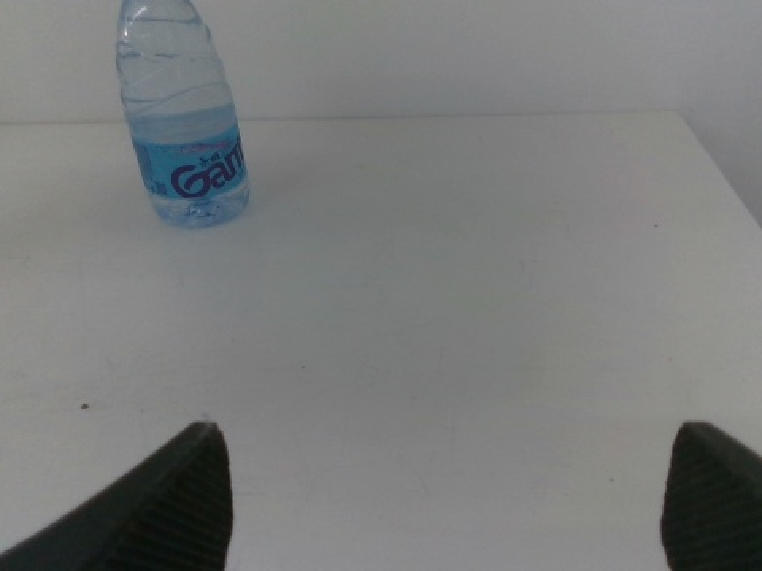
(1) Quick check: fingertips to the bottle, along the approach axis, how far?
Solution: 33.8 cm.
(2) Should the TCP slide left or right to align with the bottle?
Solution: Left.
